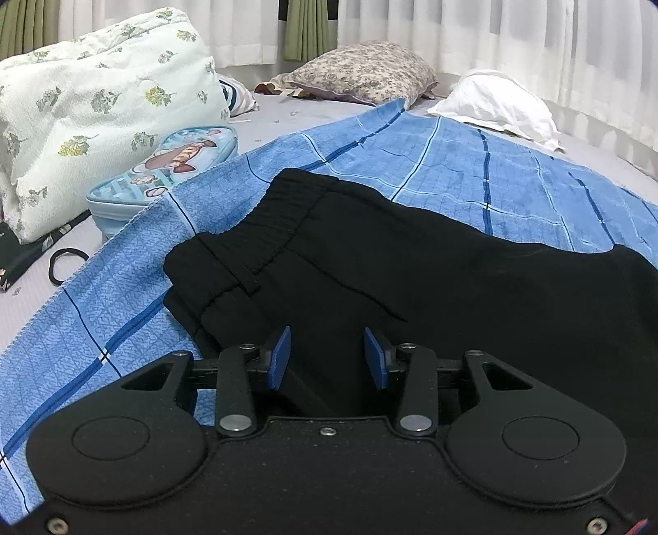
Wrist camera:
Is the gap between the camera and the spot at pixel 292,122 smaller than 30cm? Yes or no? No.
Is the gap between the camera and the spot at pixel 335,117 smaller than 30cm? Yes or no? No.
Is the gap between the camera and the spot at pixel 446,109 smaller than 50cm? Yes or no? No.
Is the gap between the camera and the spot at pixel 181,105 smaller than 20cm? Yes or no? No.
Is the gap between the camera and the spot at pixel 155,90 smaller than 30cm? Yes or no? No.
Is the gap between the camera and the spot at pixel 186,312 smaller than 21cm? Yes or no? Yes.
